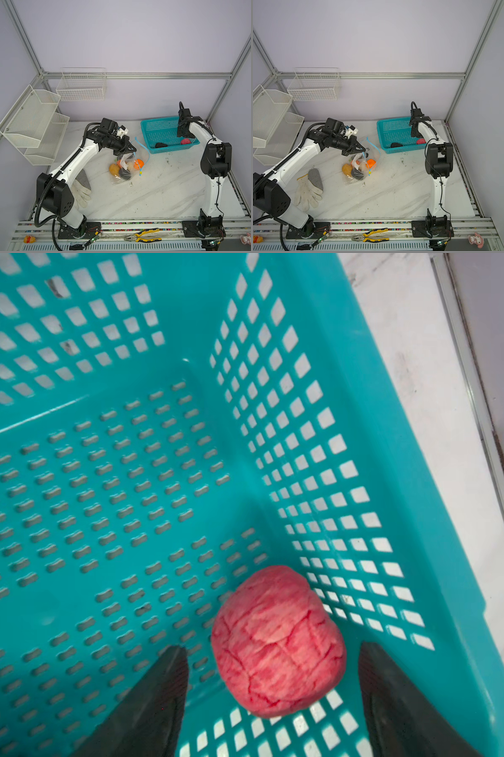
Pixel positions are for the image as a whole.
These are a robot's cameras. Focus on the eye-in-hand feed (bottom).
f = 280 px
Q: Let me know whether the pink food at (x=278, y=663) exceeds 0.033 m in width. Yes or no?
A: yes
Q: Who is nearer to the camera, the pink food at (x=278, y=663) or the teal basket at (x=352, y=383)?
A: The closer one is the teal basket.
